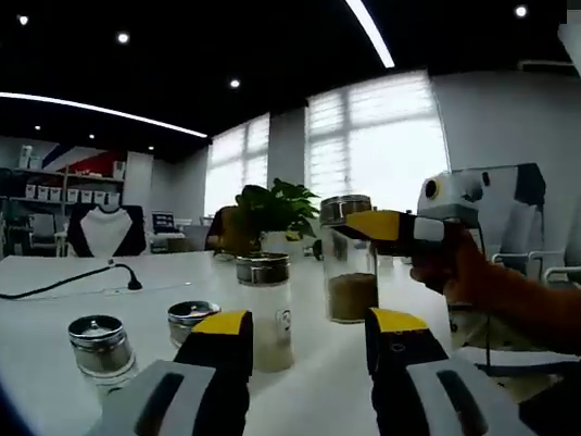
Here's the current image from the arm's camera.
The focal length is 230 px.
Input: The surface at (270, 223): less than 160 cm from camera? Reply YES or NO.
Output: YES
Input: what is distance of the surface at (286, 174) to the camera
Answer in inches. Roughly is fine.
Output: 121 in
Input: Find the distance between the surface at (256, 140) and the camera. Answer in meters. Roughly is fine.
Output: 3.50 m
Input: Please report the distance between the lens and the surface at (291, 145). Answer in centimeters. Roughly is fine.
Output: 303 cm
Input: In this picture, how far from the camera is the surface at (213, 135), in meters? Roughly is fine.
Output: 4.18 m
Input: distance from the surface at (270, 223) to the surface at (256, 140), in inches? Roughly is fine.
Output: 112 in
